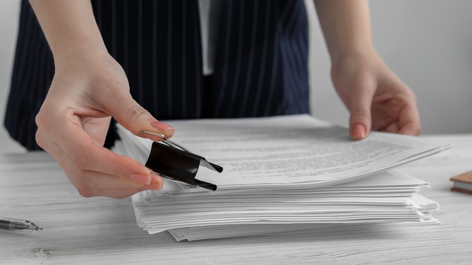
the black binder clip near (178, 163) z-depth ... 491 millimeters
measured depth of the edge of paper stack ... 520 millimeters
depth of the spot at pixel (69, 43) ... 552 millimeters
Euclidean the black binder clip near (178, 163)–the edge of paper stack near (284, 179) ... 78 millimeters
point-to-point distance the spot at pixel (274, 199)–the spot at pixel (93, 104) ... 143 millimeters
